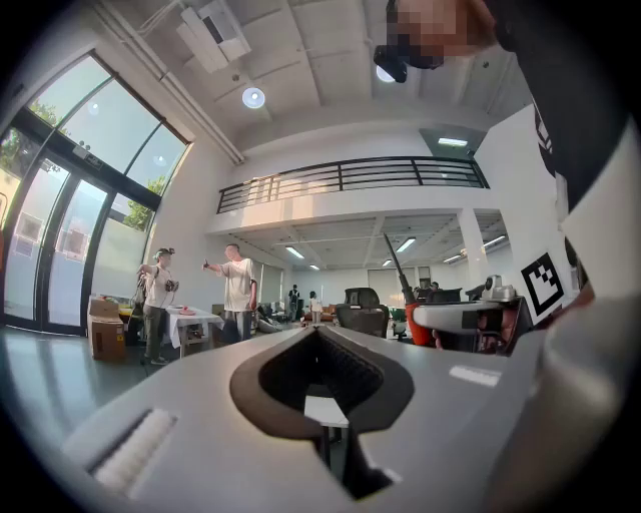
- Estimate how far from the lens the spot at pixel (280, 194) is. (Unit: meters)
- ~3.161 meters
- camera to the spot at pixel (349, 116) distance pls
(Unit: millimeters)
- ~3121 millimeters
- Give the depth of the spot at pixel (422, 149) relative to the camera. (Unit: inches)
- ~109.5 inches
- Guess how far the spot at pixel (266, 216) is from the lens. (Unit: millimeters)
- ~2812 millimeters
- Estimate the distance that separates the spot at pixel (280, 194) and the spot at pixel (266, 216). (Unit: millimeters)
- ~706 millimeters
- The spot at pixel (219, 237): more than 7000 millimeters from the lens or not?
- No
